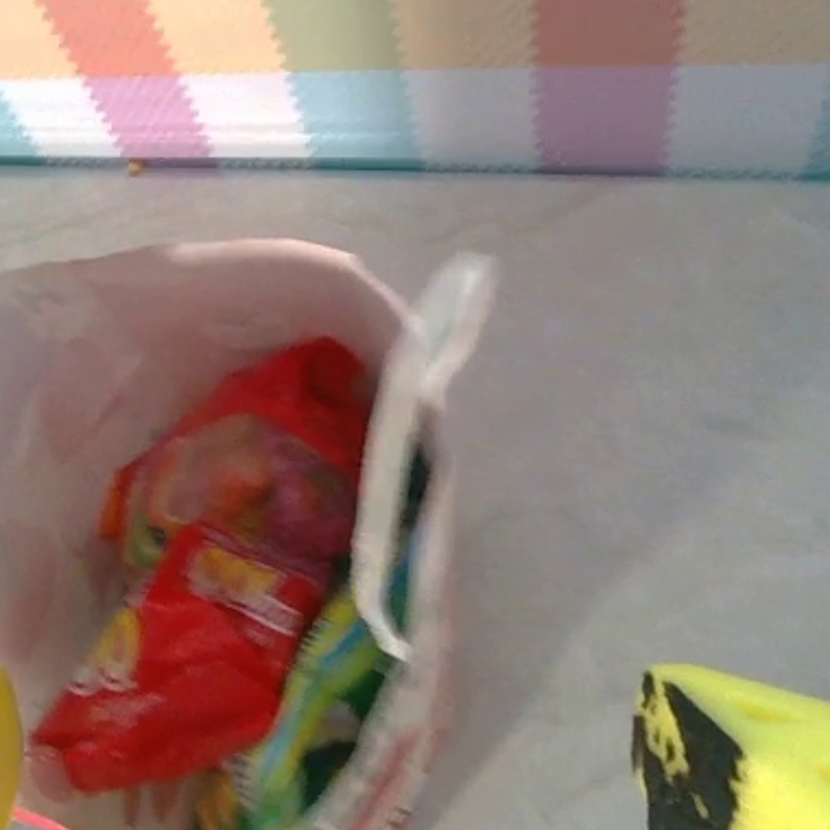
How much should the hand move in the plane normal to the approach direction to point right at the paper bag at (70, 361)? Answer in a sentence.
Move 10.1 centimetres left and 7.4 centimetres down.
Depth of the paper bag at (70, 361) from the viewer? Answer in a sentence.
That's 35.3 centimetres.
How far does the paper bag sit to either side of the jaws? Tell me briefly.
Around 10.1 centimetres left.
